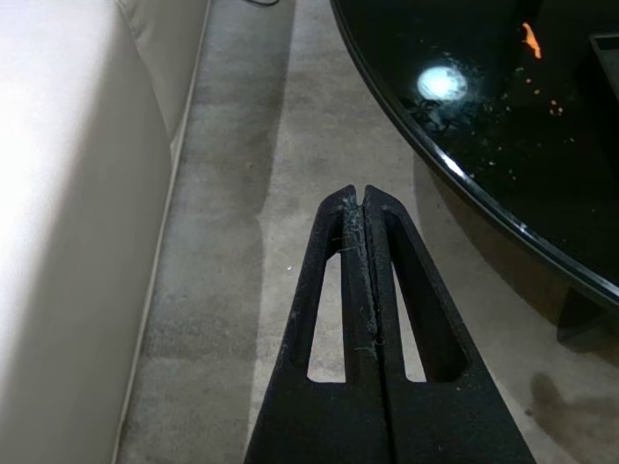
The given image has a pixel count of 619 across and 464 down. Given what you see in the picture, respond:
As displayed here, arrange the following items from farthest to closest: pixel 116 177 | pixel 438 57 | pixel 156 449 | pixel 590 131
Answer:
pixel 156 449 → pixel 116 177 → pixel 438 57 → pixel 590 131

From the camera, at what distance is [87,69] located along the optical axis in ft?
1.730

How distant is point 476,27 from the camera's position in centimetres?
49.2

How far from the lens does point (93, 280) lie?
1.724ft

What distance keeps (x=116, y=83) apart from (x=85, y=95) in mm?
57

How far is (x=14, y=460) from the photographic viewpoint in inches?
15.81

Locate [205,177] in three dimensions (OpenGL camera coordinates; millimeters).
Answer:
(-177, 93, -971)

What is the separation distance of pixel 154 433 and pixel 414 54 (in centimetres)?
58.1

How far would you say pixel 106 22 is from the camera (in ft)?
1.866

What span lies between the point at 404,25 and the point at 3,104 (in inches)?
13.92

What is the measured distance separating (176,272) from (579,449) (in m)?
0.612

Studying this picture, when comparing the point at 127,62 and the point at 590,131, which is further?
the point at 127,62

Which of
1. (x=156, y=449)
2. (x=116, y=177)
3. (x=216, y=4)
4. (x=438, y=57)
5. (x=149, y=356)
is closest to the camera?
(x=438, y=57)

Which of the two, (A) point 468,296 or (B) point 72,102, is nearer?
(B) point 72,102

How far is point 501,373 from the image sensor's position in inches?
31.05

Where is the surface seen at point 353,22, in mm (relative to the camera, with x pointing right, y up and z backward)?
(38, 185, -506)

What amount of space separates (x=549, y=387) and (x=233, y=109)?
0.692m

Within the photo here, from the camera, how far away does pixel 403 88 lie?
0.462 metres

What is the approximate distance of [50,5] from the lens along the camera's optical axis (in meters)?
0.561

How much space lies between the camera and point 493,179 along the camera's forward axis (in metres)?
0.413

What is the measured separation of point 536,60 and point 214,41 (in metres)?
0.800

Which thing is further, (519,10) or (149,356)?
(149,356)

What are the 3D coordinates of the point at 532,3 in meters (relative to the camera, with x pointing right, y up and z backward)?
(0.197, 0.202, -0.504)
